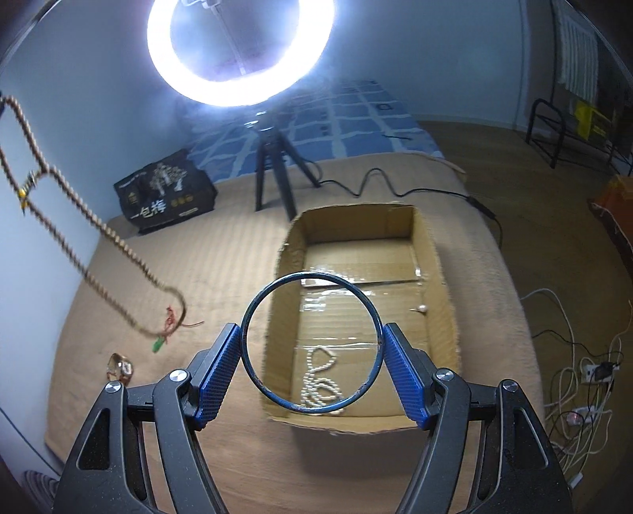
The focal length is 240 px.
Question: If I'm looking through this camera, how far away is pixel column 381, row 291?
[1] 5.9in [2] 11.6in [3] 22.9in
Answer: [2] 11.6in

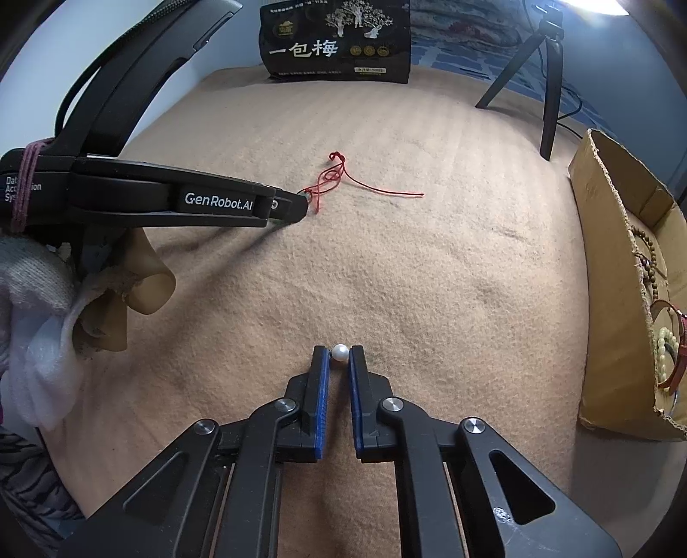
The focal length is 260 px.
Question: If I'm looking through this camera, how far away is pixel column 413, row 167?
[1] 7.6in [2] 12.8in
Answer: [1] 7.6in

